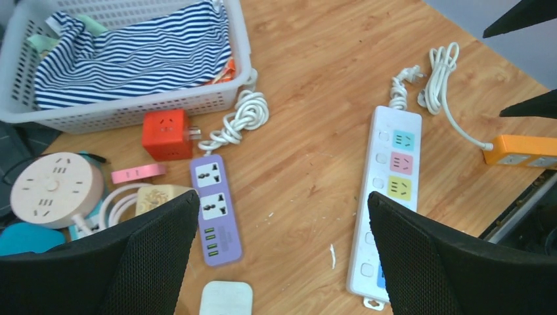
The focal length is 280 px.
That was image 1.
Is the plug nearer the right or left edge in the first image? left
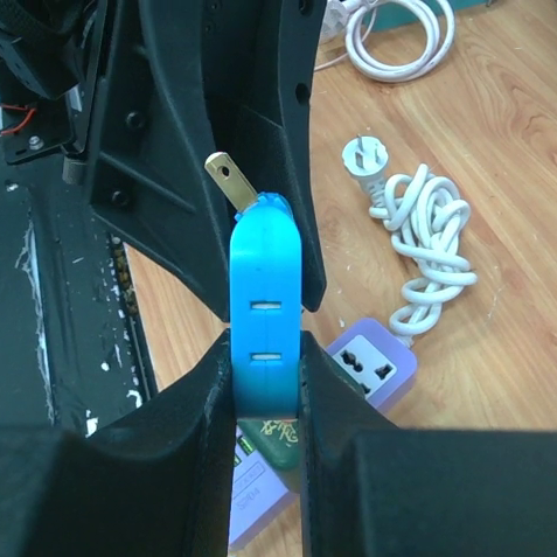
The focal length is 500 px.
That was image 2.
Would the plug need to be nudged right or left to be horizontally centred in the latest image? left
